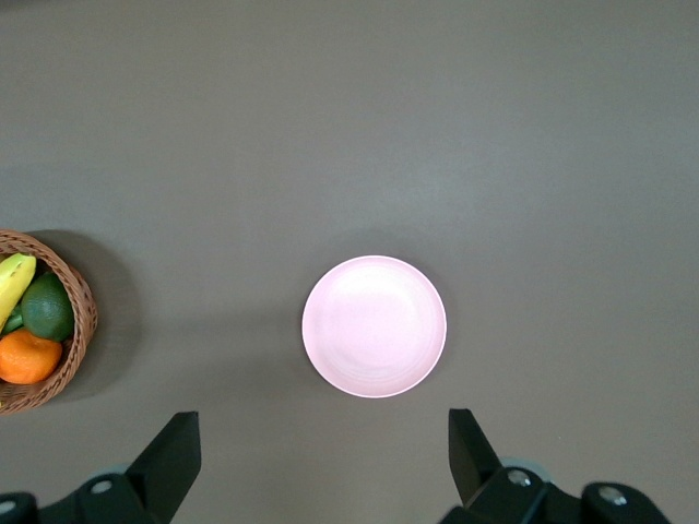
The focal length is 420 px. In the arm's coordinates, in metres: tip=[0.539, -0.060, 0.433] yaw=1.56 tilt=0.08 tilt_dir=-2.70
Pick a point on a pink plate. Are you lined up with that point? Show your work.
Pink plate: at (375, 317)
Going straight down, the gripper lands at: (353, 294)
Offset right in the image: about 0.030 m
Offset up in the image: about -0.033 m
Image right, in the arm's axes = (cos(yaw), sin(yaw)) = (cos(1.56), sin(1.56)) = (0.011, 1.000)
Image up, in the arm's axes = (-sin(yaw), cos(yaw)) = (-1.000, 0.011)
Move = offset right * image right + offset up * image up = 0.030 * (0.011, 1.000) + (-0.033) * (-1.000, 0.011) = (0.033, 0.030) m
Goal = tip + move = (0.539, -0.060) + (0.033, 0.030) = (0.572, -0.030) m
Distance to move = sqrt(0.033^2 + 0.030^2) = 0.045 m
Lined up (within 0.02 m)? 0.045 >= 0.02, so no
